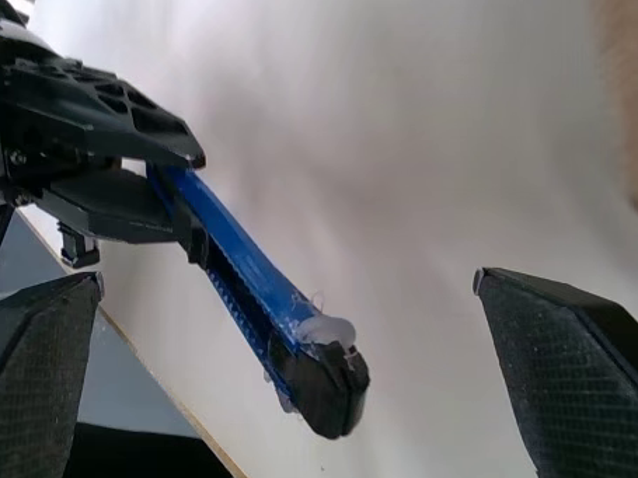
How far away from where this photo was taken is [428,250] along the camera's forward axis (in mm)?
147

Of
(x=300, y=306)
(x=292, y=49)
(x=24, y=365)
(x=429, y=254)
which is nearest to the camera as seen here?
(x=24, y=365)

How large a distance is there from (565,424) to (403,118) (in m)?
0.105

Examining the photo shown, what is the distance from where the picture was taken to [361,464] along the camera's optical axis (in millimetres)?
150

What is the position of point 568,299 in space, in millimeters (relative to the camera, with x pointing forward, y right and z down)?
(80, 35, 8)

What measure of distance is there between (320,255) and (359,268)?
0.71 inches

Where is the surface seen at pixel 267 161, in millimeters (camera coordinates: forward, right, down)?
(207, -20, -29)

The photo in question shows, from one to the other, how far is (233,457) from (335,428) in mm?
110

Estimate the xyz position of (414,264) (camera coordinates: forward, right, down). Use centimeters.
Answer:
(14.9, 2.5, 0.7)

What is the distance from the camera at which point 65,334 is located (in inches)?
3.20

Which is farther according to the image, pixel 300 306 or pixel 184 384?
pixel 184 384

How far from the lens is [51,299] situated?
0.078 metres

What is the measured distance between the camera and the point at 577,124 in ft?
0.407

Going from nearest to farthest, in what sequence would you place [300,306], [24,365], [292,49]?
[24,365]
[300,306]
[292,49]

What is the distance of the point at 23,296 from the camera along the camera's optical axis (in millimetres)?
77

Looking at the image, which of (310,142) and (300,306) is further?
(310,142)

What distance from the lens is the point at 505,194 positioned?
0.135 m

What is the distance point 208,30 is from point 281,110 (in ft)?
0.271

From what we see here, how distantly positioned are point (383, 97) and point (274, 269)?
79 millimetres

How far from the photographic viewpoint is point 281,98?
0.682 ft

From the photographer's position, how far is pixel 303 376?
9.4 cm

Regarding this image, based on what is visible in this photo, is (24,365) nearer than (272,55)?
Yes

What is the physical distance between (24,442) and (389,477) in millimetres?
100
